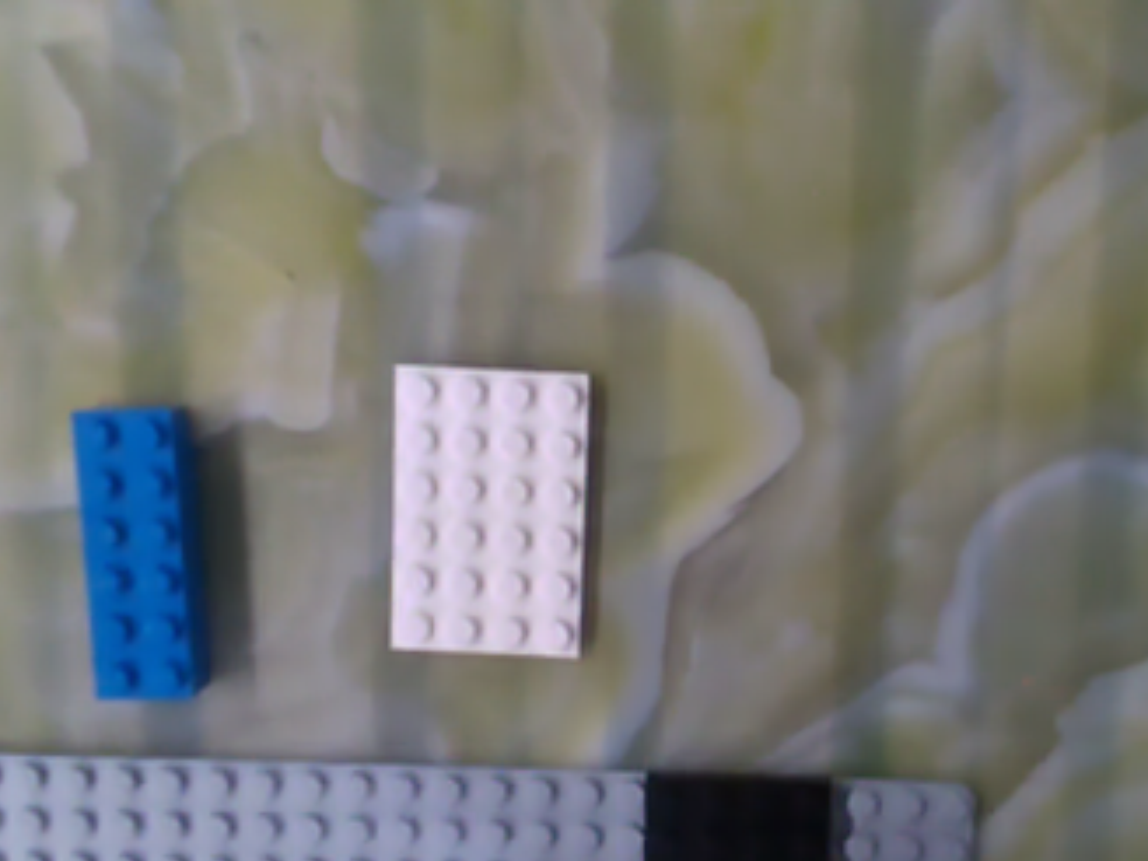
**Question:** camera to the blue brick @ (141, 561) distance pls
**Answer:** Around 0.259 m

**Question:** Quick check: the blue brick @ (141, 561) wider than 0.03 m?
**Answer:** No

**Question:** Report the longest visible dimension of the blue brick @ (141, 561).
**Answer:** Around 0.047 m

